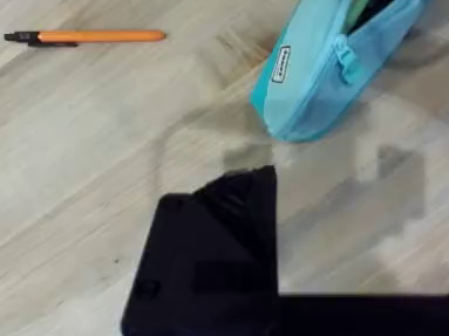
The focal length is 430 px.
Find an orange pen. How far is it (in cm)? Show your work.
Location: (94, 36)
Opposite edges: (5, 39), (164, 37)
Size in the image = sqrt((164 - 5)^2 + (39 - 37)^2) = 159 px
True size: about 14.7 cm
Depth = focal length * true size / size in the image = 430 * 14.7 / 159 = 39.8 cm
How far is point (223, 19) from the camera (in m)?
0.406
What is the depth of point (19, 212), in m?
0.402
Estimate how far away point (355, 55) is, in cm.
31.6
